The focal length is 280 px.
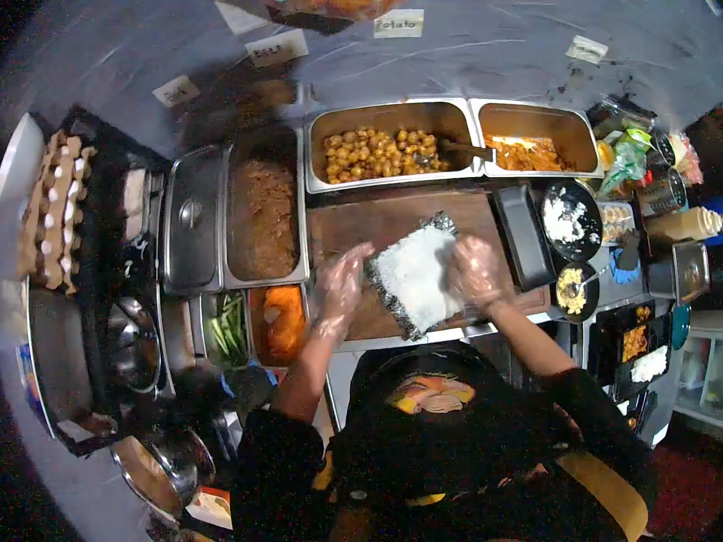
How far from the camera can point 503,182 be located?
1.658 ft

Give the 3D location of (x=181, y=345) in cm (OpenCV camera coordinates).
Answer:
(-42.7, 17.8, 53.6)

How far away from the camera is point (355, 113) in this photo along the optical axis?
49.3 centimetres

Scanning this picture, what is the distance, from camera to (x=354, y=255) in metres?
0.427

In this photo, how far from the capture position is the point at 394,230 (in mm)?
554

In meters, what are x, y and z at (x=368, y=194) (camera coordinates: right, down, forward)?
(0.014, -0.162, 0.578)

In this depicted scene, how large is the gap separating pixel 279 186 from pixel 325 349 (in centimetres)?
35.6

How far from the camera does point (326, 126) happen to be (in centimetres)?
49.4

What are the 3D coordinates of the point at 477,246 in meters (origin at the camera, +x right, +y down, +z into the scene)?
(0.210, -0.043, 0.471)

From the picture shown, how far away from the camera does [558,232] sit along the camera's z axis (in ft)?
1.741

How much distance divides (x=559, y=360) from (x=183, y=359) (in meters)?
0.776

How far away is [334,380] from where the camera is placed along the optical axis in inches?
45.79

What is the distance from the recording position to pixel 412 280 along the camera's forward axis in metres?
0.544

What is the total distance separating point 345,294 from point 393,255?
0.169 m

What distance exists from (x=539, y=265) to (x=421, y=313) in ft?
0.912

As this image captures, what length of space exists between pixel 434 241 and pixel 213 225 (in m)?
0.448

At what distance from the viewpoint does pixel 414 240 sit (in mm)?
550
